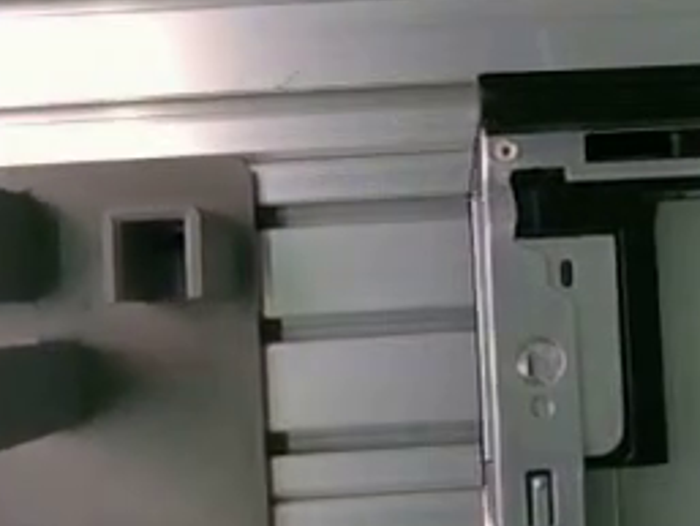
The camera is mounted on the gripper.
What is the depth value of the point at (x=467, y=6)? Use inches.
14.9
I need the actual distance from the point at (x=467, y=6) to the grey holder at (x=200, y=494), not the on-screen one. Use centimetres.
19.3
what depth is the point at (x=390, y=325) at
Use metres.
0.380
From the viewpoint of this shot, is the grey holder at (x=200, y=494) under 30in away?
Yes
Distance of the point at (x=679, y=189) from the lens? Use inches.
8.4
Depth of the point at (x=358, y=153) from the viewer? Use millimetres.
383
